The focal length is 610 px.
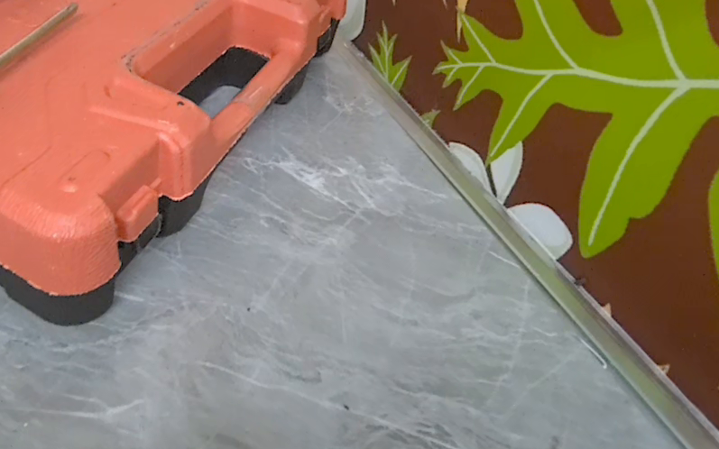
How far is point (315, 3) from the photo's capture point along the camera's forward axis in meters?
0.325

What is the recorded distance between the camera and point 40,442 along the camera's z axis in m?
0.190

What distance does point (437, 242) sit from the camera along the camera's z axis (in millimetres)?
309

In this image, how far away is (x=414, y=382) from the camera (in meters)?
0.251

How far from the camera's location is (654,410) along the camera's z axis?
277mm

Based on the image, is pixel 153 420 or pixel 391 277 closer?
pixel 153 420

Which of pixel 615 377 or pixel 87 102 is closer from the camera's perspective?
pixel 87 102

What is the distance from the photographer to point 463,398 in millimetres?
253

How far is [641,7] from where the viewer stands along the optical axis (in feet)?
1.042

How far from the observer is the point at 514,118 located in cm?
39.9

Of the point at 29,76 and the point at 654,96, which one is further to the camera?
the point at 654,96

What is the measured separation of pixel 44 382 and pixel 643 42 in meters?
0.301

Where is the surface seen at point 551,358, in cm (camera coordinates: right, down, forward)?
(7.3, 4.8, 28.0)

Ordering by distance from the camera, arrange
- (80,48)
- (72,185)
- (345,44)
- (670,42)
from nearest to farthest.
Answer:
(72,185), (80,48), (670,42), (345,44)

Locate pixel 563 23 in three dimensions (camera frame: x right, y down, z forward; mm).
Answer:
(105, -103, 355)

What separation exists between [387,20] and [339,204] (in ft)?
0.746

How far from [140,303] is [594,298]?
25.4 centimetres

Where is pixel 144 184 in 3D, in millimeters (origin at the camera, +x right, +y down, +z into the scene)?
(-80, -14, 214)

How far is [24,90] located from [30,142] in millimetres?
31

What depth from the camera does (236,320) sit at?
0.245 metres

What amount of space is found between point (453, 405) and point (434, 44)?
0.267m

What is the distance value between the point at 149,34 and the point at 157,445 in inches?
6.54

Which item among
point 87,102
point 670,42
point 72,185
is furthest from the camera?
point 670,42
